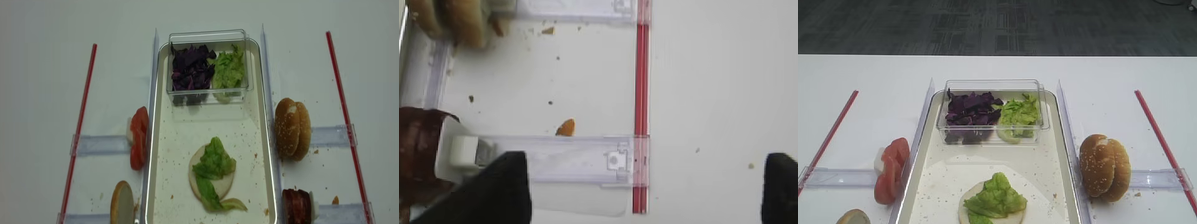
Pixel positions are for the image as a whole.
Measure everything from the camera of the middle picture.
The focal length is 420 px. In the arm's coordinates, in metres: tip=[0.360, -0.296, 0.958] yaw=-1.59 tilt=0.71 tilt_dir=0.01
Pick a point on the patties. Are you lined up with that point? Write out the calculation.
Patties: at (402, 155)
Where the gripper would land if it went straight down: (650, 204)
Offset right in the image ≈ -0.149 m
Offset up in the image ≈ 0.026 m
Image right, in the arm's axes = (cos(yaw), sin(yaw)) = (cos(-1.59), sin(-1.59)) = (-0.019, -1.000)
Image up, in the arm's axes = (-sin(yaw), cos(yaw)) = (1.000, -0.019)
Move = offset right × image right + offset up × image up = -0.149 × (-0.019, -1.000) + 0.026 × (1.000, -0.019) = (0.029, 0.149) m
Goal = tip + move = (0.360, -0.296) + (0.029, 0.149) = (0.389, -0.147) m
Length of the move = √(0.029² + 0.149²) = 0.152 m
Lined up (within 0.02 m)? 0.152 ≥ 0.02, so no
